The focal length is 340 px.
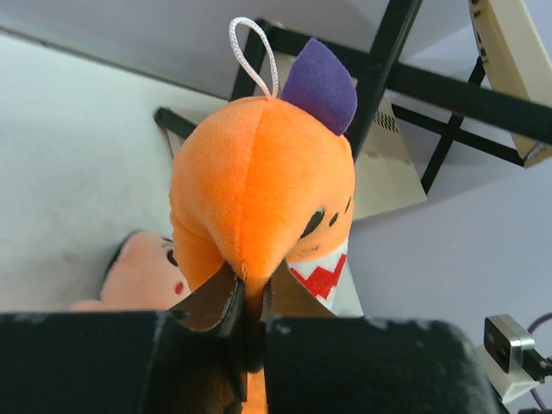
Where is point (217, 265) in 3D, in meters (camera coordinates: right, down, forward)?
(-0.022, 0.021, 0.132)

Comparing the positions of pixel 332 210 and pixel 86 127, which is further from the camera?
pixel 86 127

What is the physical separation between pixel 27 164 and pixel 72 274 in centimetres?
12.5

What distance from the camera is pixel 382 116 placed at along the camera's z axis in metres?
0.66

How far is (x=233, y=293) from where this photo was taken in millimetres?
89

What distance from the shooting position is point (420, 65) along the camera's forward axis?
773 millimetres

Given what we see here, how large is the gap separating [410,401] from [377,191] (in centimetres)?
47.2

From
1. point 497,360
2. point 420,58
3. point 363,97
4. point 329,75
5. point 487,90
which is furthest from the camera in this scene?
point 420,58

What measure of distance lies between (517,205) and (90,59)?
31.88 inches

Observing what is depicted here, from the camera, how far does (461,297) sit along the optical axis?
75.3 centimetres

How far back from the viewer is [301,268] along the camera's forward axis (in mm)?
155

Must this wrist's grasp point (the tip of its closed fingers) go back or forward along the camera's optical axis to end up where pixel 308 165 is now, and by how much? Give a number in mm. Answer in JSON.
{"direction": "back", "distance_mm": 29}

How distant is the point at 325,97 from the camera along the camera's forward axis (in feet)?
0.44

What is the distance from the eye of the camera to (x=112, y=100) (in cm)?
45.6

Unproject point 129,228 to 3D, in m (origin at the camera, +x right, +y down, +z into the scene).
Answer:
(-0.179, 0.021, 0.419)

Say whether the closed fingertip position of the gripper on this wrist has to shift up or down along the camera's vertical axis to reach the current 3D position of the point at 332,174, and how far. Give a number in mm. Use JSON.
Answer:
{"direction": "up", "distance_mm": 31}

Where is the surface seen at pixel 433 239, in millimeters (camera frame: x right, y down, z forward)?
(368, 66, 781)

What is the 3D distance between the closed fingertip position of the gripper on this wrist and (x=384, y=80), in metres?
0.23

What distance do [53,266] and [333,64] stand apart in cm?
34.2

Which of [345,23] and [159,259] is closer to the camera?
[159,259]

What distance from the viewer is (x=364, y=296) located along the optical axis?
2.910ft

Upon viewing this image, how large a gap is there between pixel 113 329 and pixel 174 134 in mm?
499

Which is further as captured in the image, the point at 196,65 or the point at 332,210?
the point at 196,65

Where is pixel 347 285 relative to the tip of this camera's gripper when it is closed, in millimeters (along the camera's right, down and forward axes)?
(178, 159, 656)

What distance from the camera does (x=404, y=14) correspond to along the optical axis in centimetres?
28.8

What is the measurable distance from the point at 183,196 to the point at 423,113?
0.76m

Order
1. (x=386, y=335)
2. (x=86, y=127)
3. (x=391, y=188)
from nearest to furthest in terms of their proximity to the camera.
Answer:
(x=386, y=335) < (x=86, y=127) < (x=391, y=188)
